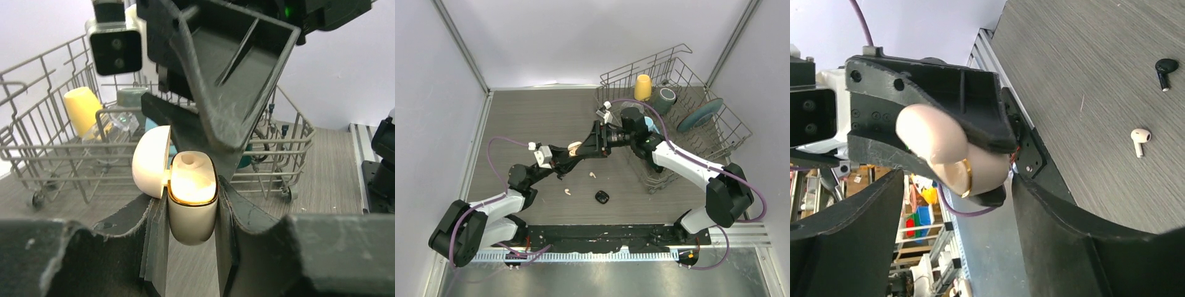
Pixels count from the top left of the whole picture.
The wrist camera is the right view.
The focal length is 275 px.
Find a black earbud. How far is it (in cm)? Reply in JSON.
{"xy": [1165, 70], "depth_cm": 27.0}
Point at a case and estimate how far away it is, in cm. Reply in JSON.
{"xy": [947, 151], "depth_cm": 11.3}
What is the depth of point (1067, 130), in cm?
40.7
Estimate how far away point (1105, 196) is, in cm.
34.4
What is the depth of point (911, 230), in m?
2.670
